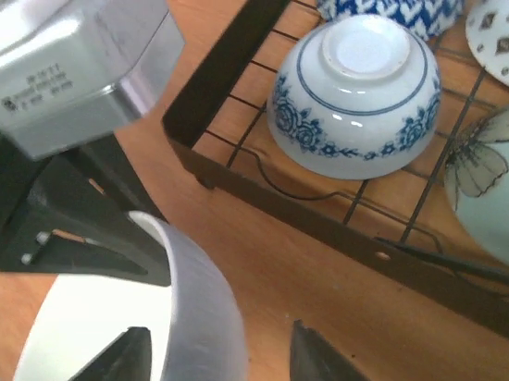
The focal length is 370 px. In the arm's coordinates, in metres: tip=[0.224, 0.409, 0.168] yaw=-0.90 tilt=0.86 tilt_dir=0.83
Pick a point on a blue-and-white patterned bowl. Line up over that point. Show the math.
Blue-and-white patterned bowl: at (427, 18)
Going straight down, the gripper lands at: (232, 351)
Error right in the picture ≈ 0.127 m
Error up in the picture ≈ 0.225 m
Picture right, in the arm's axes = (cos(yaw), sin(yaw)) = (cos(-0.90), sin(-0.90)) = (0.622, -0.783)
Picture up, in the arm's axes = (-sin(yaw), cos(yaw)) = (0.783, 0.622)
Move = error right × picture right + error up × picture up = 0.127 × (0.622, -0.783) + 0.225 × (0.783, 0.622) = (0.255, 0.041) m
New position = tip + move = (0.224, 0.409) + (0.255, 0.041) = (0.479, 0.450) m
Length of the move = √(0.255² + 0.041²) = 0.258 m
Already lined up (within 0.02 m)? 0.258 ≥ 0.02, so no
